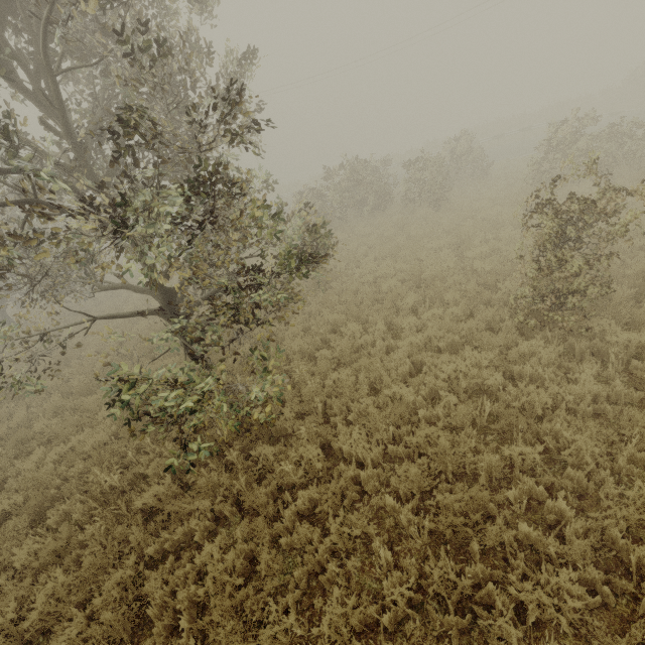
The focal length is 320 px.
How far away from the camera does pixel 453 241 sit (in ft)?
39.0

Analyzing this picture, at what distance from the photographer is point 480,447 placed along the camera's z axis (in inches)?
193

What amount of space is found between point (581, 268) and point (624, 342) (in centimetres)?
158

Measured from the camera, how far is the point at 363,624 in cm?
375

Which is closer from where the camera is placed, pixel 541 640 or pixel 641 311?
pixel 541 640

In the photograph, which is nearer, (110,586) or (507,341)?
(110,586)

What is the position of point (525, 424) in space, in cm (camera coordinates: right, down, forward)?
(294, 148, 467)

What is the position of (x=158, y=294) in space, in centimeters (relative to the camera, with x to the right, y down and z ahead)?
(-380, -64, 748)

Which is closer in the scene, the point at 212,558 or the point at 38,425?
the point at 212,558

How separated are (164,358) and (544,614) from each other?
1141cm

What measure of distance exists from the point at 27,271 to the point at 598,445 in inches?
448

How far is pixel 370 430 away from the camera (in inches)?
228

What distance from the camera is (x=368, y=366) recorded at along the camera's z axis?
707 cm

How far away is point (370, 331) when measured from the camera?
8.45m

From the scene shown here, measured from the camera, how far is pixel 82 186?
6.21m

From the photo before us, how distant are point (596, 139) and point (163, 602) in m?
19.8

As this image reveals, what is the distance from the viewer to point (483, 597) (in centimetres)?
358

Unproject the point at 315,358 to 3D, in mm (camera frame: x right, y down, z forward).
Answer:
(-178, 972, 8766)

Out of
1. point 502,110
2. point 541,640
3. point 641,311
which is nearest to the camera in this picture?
point 541,640

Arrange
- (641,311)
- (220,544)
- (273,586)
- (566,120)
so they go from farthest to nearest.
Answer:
(566,120), (641,311), (220,544), (273,586)

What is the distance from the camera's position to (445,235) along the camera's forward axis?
13.5m

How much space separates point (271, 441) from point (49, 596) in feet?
12.8

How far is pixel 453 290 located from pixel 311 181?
112 feet
